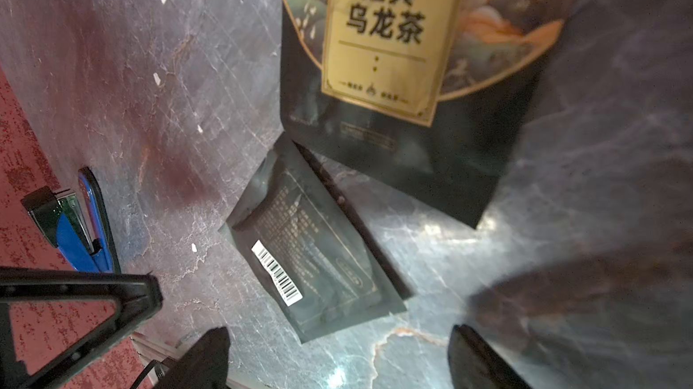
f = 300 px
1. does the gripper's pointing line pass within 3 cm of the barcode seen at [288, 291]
No.
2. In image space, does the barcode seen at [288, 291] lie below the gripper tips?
No.
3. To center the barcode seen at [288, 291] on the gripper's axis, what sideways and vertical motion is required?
The gripper should go 2.6 cm left and 3.5 cm down.
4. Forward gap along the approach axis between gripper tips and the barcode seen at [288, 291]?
5.4 cm in the pointing direction.
